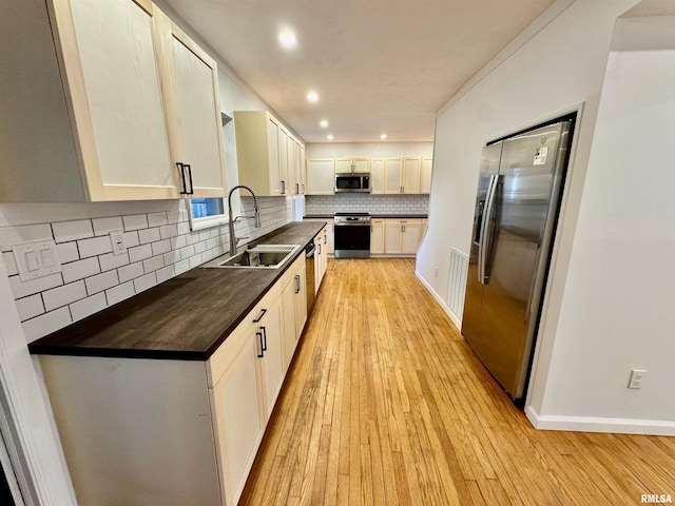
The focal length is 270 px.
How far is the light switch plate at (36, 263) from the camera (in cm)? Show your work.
Endpoints: (16, 263), (58, 254)
True size ≈ 15.5 cm
Size in pixels = √((58 − 16)² + (263 − 254)²) = 43 px
Distance = focal length × true size / size in pixels = 270 × 15.5 / 43 = 97.3 cm
